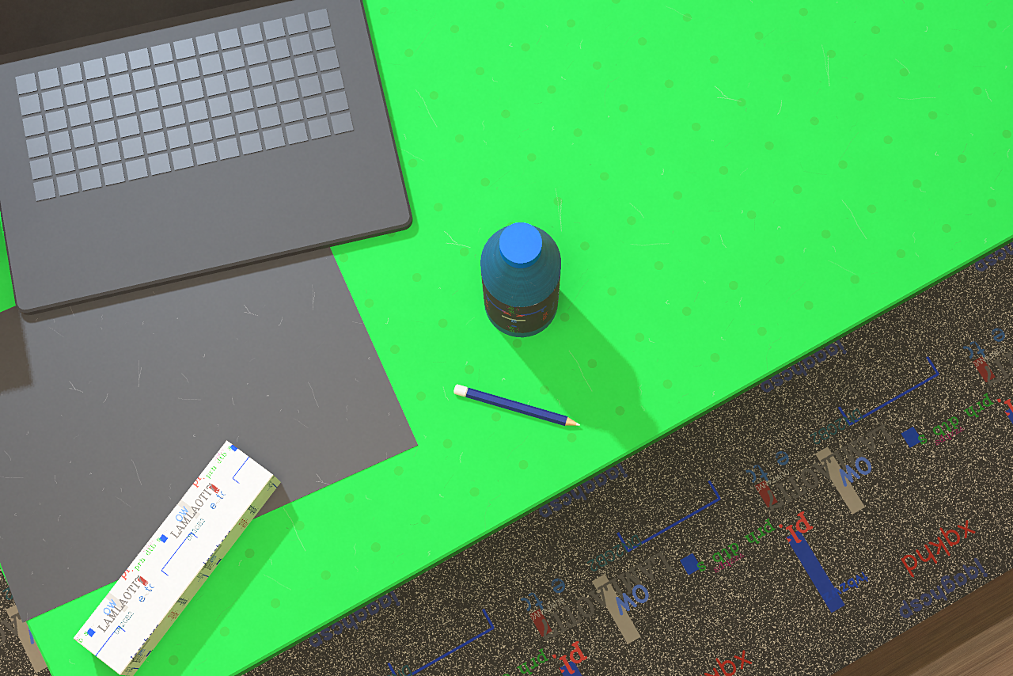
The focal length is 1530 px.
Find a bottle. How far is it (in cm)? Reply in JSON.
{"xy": [521, 279], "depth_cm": 109.9}
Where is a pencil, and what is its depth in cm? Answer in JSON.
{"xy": [514, 406], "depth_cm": 120.3}
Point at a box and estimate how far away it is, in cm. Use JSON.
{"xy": [177, 560], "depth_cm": 114.5}
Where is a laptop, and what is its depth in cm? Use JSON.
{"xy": [186, 141], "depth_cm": 125.2}
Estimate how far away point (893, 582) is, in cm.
197.6
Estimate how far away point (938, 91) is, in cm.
126.9
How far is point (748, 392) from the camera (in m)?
2.037
